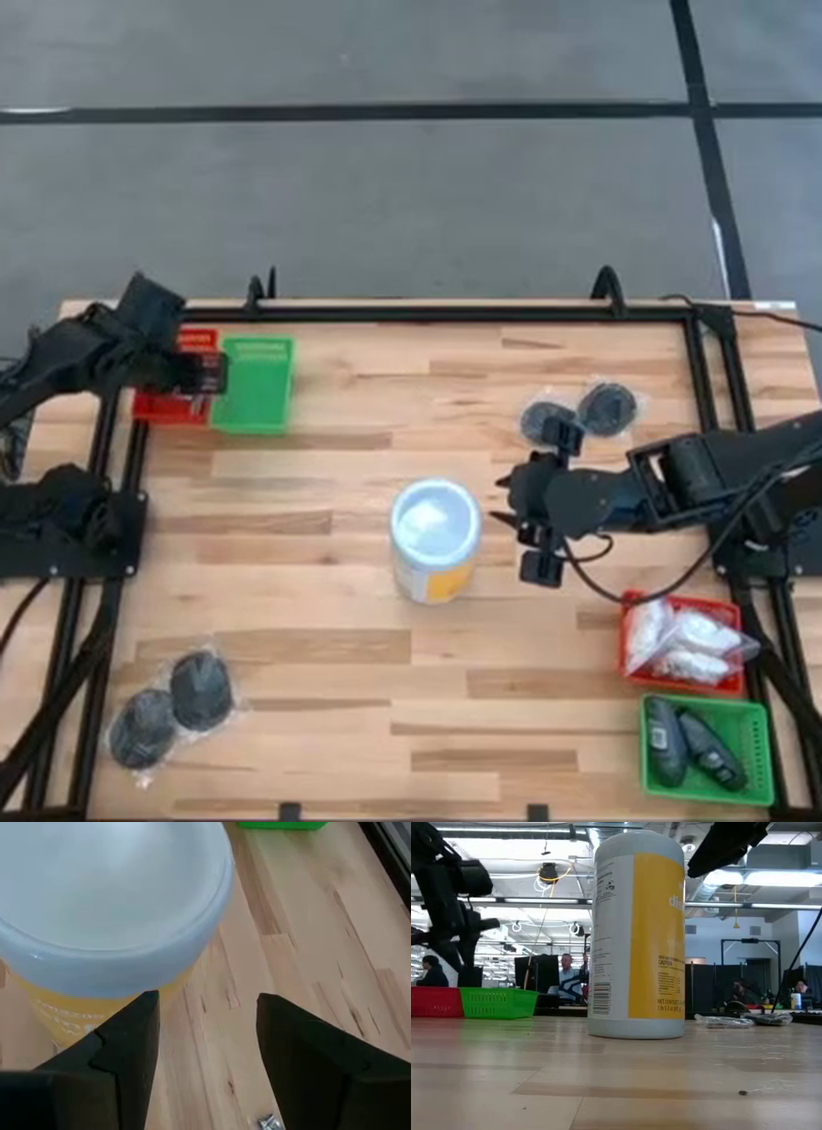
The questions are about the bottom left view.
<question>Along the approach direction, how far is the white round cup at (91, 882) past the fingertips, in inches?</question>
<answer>0.9 inches.</answer>
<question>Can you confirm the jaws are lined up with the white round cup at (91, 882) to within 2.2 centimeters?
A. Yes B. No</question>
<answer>B.</answer>
